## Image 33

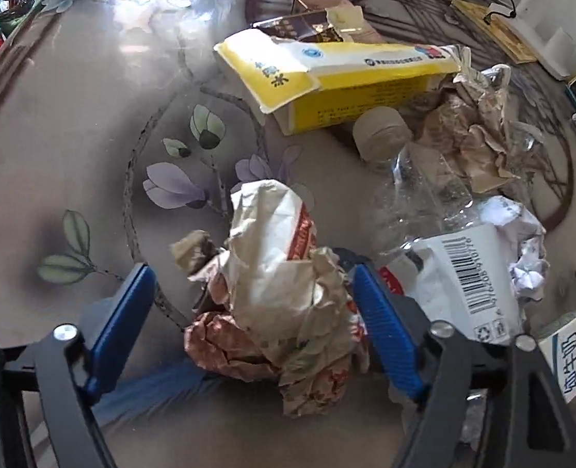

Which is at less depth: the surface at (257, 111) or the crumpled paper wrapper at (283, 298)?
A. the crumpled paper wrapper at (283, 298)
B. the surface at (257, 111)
A. the crumpled paper wrapper at (283, 298)
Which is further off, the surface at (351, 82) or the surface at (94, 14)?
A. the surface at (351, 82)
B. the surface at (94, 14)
B. the surface at (94, 14)
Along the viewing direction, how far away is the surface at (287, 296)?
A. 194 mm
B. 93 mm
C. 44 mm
B. 93 mm
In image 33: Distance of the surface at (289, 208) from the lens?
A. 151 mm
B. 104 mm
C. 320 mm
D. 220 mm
B. 104 mm
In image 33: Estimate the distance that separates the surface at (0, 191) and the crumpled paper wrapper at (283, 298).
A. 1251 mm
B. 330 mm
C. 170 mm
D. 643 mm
C. 170 mm
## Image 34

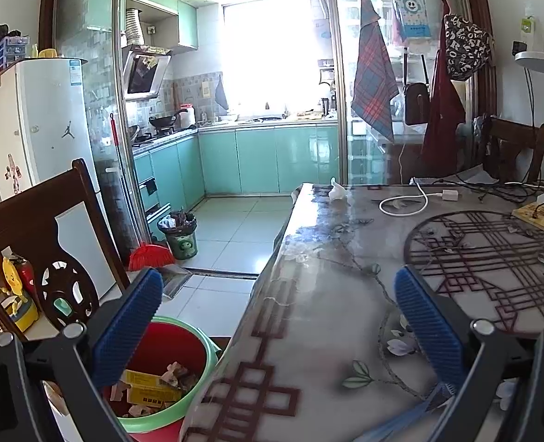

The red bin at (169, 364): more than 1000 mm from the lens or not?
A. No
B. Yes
A. No
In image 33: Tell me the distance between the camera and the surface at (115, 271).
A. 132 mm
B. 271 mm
A. 132 mm
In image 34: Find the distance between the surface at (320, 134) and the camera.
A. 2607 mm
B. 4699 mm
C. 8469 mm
A. 2607 mm
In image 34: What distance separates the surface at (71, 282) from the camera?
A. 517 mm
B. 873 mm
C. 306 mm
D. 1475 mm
A. 517 mm
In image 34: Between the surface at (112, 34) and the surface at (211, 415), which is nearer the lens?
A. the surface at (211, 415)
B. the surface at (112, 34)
A. the surface at (211, 415)
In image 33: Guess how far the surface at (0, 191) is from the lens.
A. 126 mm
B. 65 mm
A. 126 mm
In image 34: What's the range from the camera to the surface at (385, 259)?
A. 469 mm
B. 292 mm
A. 469 mm
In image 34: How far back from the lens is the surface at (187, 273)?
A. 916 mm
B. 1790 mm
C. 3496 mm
B. 1790 mm
